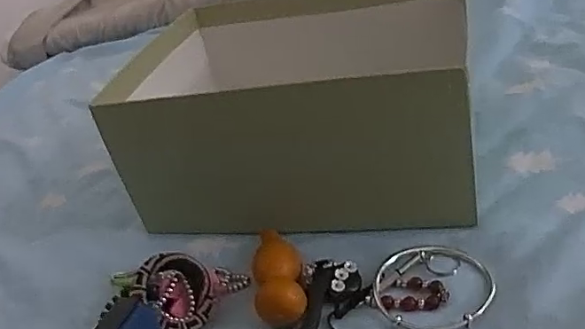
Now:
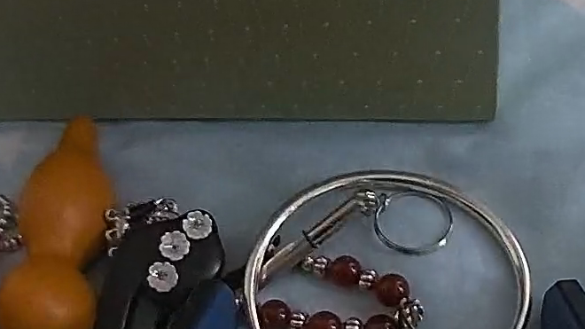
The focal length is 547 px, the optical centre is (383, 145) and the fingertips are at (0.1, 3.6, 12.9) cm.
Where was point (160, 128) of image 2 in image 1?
[312, 233]
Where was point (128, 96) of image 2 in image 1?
[287, 221]
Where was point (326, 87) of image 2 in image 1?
[392, 215]
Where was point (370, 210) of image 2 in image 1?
[424, 261]
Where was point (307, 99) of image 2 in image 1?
[390, 217]
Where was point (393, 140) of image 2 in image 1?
[430, 235]
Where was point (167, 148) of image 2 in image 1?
[318, 242]
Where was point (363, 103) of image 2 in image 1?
[412, 221]
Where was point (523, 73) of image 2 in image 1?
[491, 204]
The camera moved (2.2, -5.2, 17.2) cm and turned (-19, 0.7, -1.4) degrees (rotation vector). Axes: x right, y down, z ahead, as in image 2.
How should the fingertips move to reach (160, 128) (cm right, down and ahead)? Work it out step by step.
In image 1: (312, 233)
Lens distortion: too large to triangulate
Depth ≈ 16.1 cm
Right of the camera ≈ -7.0 cm
Down from the camera ≈ -0.5 cm
From the fingertips = (right, down, depth) - fingertips = (-7.0, -0.5, 16.1) - (0.1, 3.6, 12.9) = (-7.1, -4.1, 3.2) cm
If I closed now, would that point be between the fingertips? no
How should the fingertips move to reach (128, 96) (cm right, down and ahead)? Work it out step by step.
In image 1: (287, 221)
Lens distortion: too large to triangulate
Depth ≈ 15.5 cm
Right of the camera ≈ -7.9 cm
Down from the camera ≈ -1.5 cm
From the fingertips = (right, down, depth) - fingertips = (-7.9, -1.5, 15.5) - (0.1, 3.6, 12.9) = (-8.0, -5.1, 2.6) cm
If I closed now, would that point be between the fingertips? no
